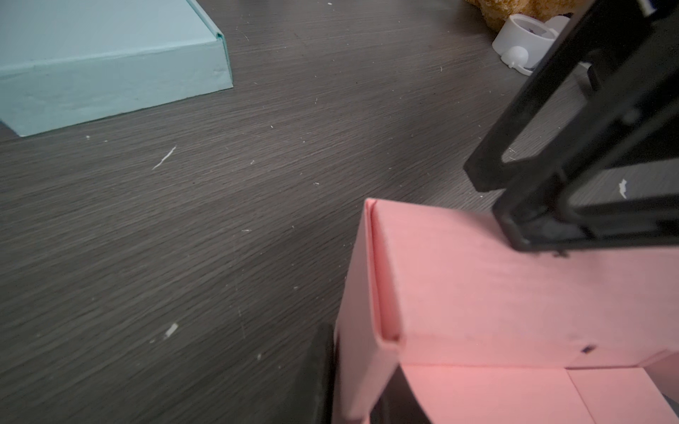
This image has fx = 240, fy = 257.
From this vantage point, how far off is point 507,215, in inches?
Roughly 2.6 in

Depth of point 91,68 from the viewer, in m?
Roughly 0.163 m

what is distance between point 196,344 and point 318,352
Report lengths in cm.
Roughly 8.6 cm

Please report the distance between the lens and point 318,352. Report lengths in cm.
Roughly 7.6 cm

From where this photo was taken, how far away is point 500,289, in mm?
Roughly 62 mm

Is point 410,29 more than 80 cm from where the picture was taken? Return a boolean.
False

